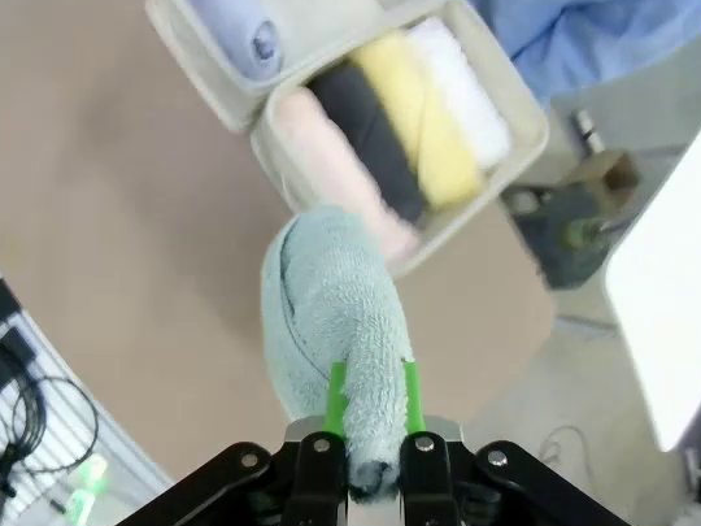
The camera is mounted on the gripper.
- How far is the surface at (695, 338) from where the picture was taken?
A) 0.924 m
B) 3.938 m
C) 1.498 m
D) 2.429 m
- A
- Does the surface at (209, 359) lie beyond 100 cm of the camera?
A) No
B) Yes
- A
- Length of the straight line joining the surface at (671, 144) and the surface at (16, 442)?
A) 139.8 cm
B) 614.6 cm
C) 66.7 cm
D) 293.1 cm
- D
